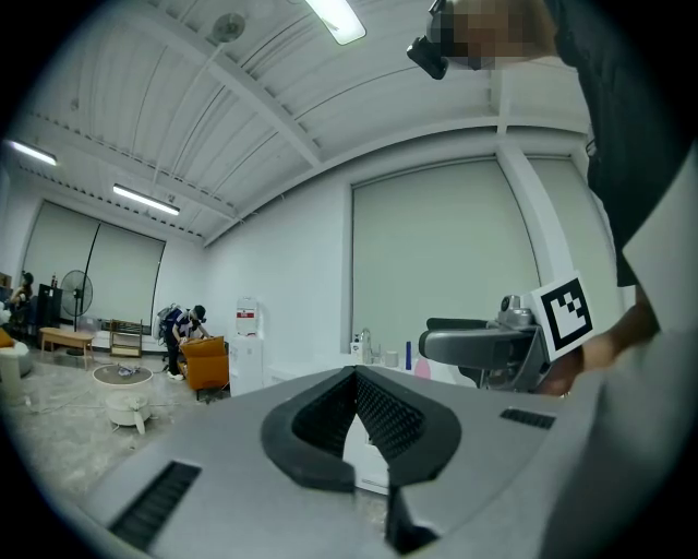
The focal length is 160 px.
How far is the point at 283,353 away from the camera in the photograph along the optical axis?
147.4 cm

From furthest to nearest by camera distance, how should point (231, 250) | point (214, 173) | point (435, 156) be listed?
point (231, 250)
point (214, 173)
point (435, 156)

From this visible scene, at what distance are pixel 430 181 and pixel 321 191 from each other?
1.136 metres

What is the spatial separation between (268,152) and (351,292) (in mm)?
1805

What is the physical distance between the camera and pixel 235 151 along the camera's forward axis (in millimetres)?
1348

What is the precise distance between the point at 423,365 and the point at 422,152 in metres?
1.679

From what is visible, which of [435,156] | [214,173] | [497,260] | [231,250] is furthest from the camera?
[231,250]

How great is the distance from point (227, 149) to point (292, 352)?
2317 mm

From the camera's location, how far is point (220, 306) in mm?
2349

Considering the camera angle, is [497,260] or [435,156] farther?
[435,156]

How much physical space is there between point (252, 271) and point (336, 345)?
5.159ft

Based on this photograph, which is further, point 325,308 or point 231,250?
point 231,250

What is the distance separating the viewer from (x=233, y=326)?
2.014 metres

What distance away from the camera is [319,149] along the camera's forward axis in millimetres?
1478

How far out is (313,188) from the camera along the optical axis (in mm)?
1771

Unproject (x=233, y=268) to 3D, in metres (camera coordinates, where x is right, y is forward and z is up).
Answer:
(-1.900, 2.325, 0.188)

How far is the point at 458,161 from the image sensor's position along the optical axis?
1182 millimetres

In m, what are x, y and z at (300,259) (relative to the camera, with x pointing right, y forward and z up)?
(-0.515, 1.605, 0.205)

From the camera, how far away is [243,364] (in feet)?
4.602

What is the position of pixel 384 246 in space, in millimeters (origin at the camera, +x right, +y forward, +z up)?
(284, 1393, 290)

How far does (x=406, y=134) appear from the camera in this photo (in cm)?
114.8

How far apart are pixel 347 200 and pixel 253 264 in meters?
1.489
